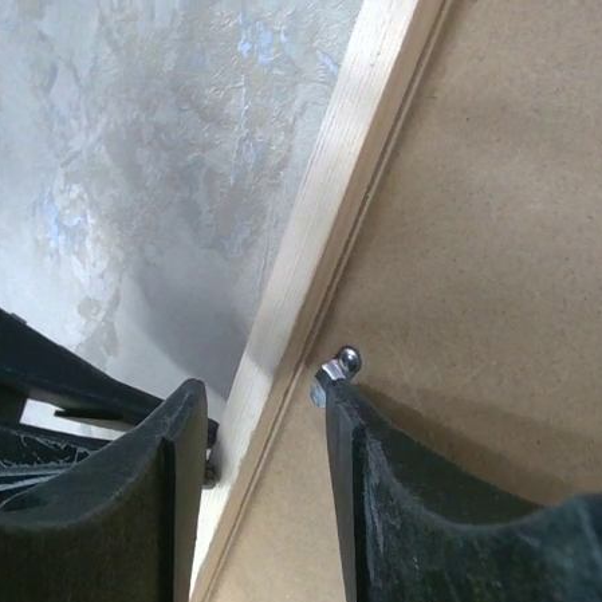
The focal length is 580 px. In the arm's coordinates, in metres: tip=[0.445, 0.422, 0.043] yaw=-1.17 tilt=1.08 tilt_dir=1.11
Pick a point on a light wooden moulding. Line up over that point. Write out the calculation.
Light wooden moulding: at (394, 27)
Going straight down, the gripper lands at: (314, 381)
Error right in the image ≈ 0.032 m
Error up in the image ≈ 0.081 m
Image right, in the arm's axes = (cos(yaw), sin(yaw)) = (cos(-1.17), sin(-1.17)) = (0.390, -0.921)
Image up, in the arm's axes = (-sin(yaw), cos(yaw)) = (0.921, 0.390)
Move = error right * image right + error up * image up = 0.032 * (0.390, -0.921) + 0.081 * (0.921, 0.390) = (0.087, 0.002) m
Target = tip + move = (0.445, 0.422) + (0.087, 0.002) = (0.532, 0.424) m
Distance to move = sqrt(0.087^2 + 0.002^2) = 0.087 m
Lined up to begin with (within 0.02 m)? 0.087 >= 0.02, so no
